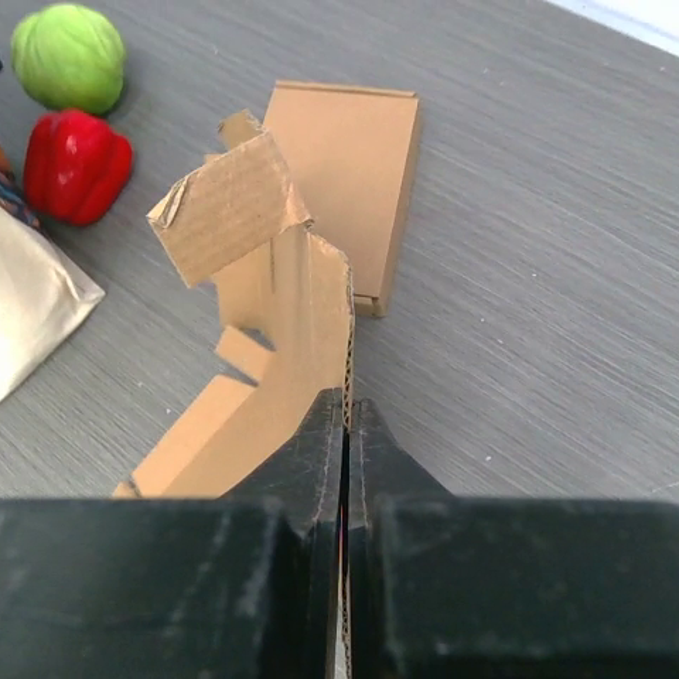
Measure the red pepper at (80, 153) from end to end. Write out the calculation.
True span ≈ 9.2 cm
Opposite edges: (53, 217), (96, 118)
Span in the image = √((96 - 53)² + (217 - 118)²) = 108 px
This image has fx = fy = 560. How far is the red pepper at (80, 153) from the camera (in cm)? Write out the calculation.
Depth = focal length · true span / span in the image = 560 · 9.2 / 108 = 47.7 cm
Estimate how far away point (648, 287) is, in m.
0.433
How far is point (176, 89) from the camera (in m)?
0.550
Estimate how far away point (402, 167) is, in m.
0.455
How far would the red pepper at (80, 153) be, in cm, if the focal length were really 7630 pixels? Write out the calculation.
Depth = focal length · true span / span in the image = 7630 · 9.2 / 108 = 650.0 cm
